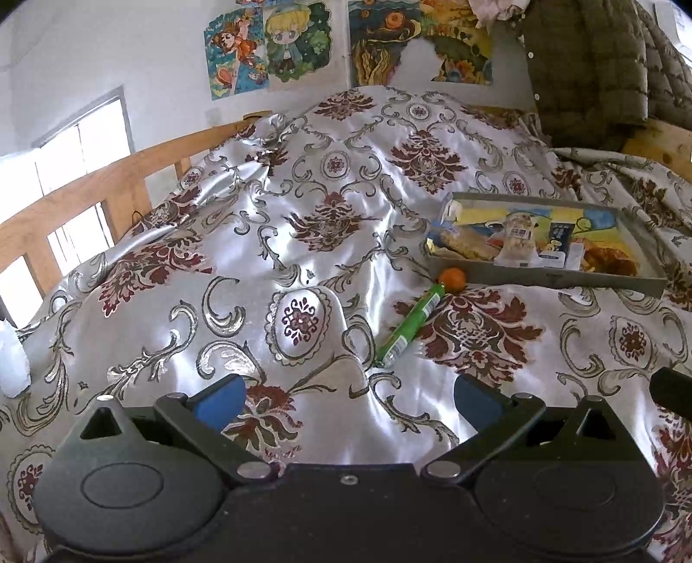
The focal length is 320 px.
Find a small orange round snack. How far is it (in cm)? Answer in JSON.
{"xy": [453, 278], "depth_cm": 38.3}
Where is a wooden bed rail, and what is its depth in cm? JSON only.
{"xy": [116, 186], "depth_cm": 43.8}
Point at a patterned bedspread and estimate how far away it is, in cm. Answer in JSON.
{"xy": [332, 194], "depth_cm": 60.4}
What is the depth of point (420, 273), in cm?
43.1
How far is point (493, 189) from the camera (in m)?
0.603
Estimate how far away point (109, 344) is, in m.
0.242
